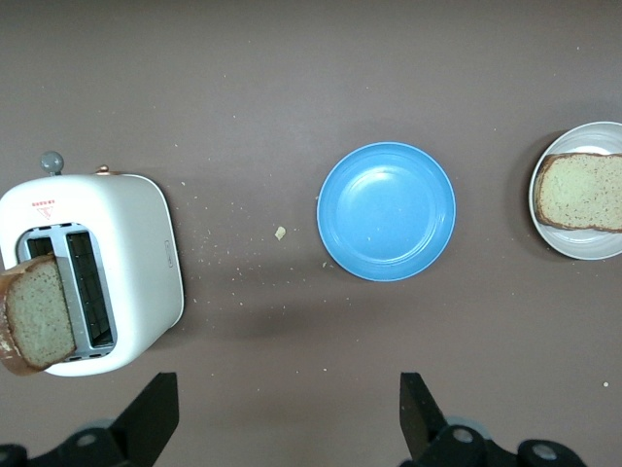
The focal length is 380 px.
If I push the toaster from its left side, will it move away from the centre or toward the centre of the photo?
Toward the centre

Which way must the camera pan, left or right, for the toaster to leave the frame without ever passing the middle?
Right

